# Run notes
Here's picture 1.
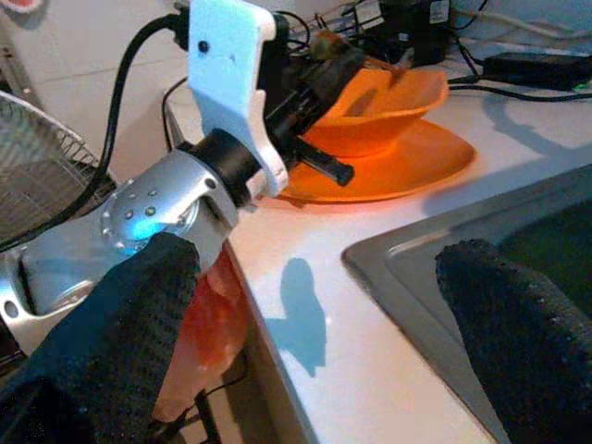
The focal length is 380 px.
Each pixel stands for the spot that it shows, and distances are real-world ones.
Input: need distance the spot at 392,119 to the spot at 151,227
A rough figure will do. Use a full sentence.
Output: A straight line from the spot at 392,119 to the spot at 151,227 would be 22 cm long.
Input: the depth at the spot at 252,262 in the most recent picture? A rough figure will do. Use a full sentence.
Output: The spot at 252,262 in the most recent picture sits 27 cm from the camera.
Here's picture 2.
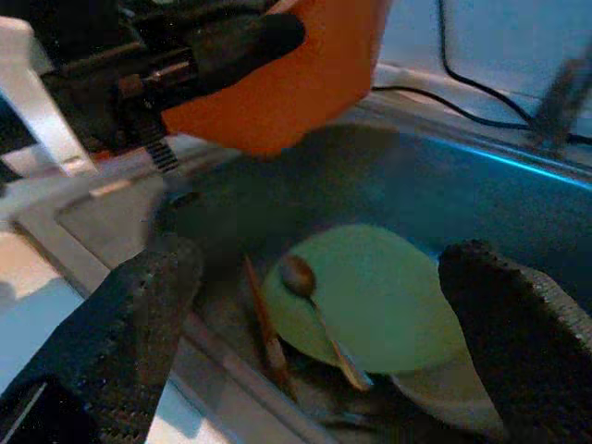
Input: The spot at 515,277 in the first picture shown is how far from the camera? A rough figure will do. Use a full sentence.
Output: The picture puts the spot at 515,277 in the first picture shown at a depth of 7 cm.
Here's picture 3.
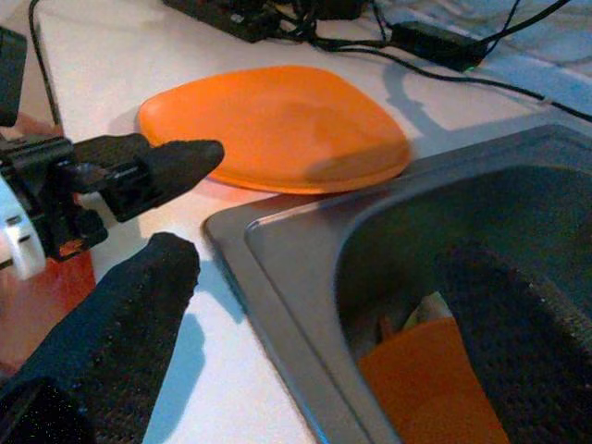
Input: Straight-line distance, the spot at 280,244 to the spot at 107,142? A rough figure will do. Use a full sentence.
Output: The Euclidean distance from the spot at 280,244 to the spot at 107,142 measures 11 cm.
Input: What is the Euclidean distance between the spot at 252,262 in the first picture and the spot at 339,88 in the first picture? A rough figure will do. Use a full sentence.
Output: Between the spot at 252,262 in the first picture and the spot at 339,88 in the first picture, the distance is 13 cm.
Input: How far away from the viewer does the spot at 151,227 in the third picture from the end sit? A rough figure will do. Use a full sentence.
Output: The camera is separated from the spot at 151,227 in the third picture from the end by 19 cm.
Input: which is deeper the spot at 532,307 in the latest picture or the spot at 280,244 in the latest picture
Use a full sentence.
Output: Between the spot at 532,307 in the latest picture and the spot at 280,244 in the latest picture, the more distant from the lens is the spot at 280,244 in the latest picture.
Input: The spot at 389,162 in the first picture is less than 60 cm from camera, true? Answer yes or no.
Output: yes
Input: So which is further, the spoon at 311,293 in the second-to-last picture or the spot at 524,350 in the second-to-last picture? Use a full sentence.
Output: From the camera's viewpoint, the farther of the spoon at 311,293 in the second-to-last picture and the spot at 524,350 in the second-to-last picture is the spoon at 311,293 in the second-to-last picture.
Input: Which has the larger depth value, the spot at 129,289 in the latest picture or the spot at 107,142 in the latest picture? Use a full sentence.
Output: Between the spot at 107,142 in the latest picture and the spot at 129,289 in the latest picture, the one that lies farther from the camera is the spot at 107,142 in the latest picture.
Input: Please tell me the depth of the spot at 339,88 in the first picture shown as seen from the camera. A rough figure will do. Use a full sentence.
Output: The spot at 339,88 in the first picture shown sits 24 cm from the camera.
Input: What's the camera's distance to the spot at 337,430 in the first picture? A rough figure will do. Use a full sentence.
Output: The camera sees the spot at 337,430 in the first picture at a depth of 17 cm.
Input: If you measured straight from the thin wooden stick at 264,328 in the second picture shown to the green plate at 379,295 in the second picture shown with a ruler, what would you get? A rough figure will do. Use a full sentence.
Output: The actual distance between the thin wooden stick at 264,328 in the second picture shown and the green plate at 379,295 in the second picture shown is close to 13 cm.
